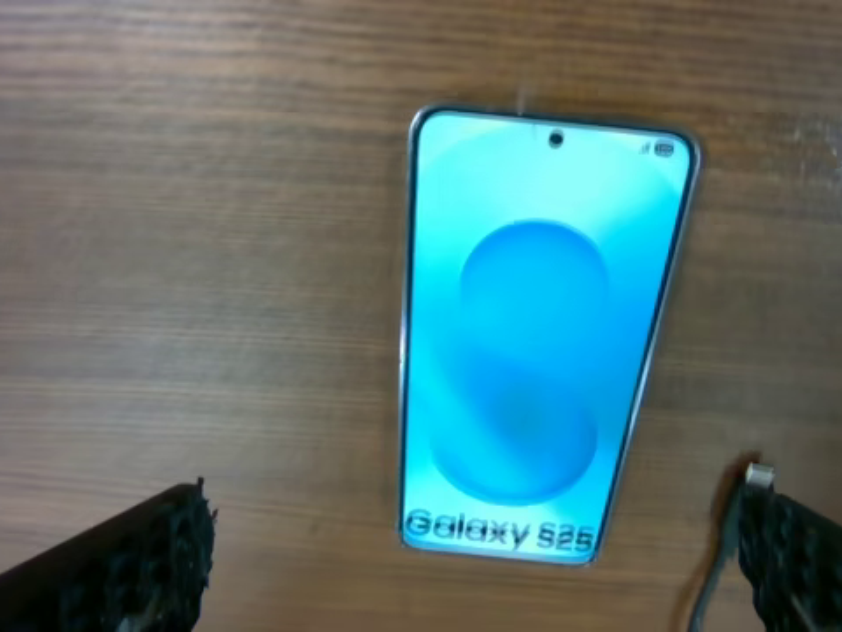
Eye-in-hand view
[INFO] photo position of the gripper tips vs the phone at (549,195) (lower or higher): lower
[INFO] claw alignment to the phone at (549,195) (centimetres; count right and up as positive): 1.6, 3.7
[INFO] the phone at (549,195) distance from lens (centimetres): 14.1
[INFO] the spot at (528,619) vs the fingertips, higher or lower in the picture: lower
